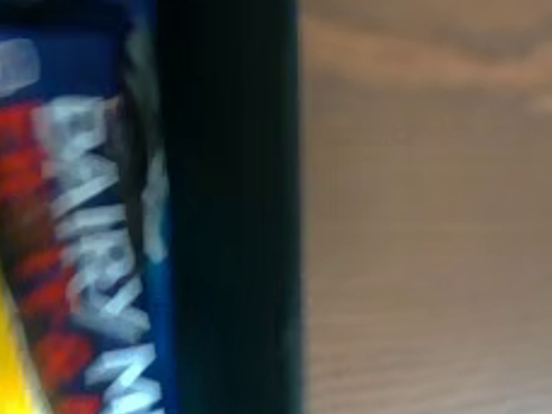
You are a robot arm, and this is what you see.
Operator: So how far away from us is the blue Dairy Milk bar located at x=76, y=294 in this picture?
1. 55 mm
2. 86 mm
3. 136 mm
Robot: 3
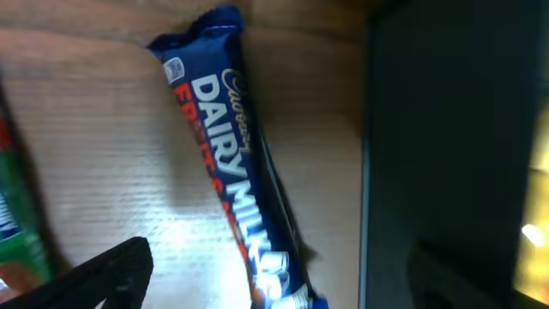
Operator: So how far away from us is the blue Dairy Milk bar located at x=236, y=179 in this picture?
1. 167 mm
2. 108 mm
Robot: 2
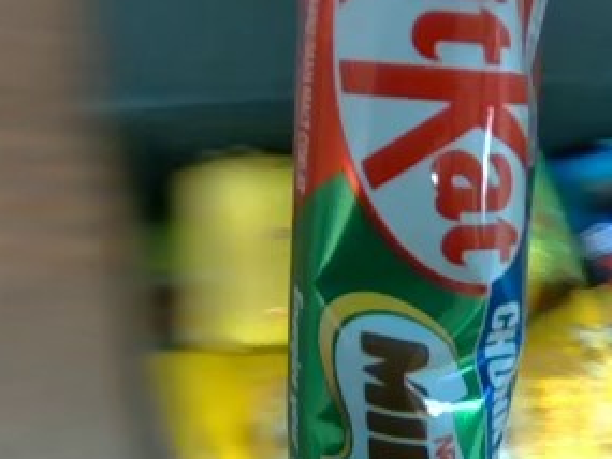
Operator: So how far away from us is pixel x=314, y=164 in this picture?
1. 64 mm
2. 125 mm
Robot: 1
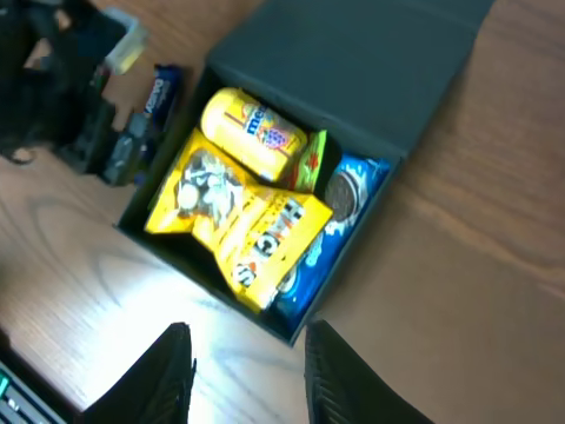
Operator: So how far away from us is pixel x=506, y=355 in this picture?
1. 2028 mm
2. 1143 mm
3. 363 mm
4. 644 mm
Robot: 3
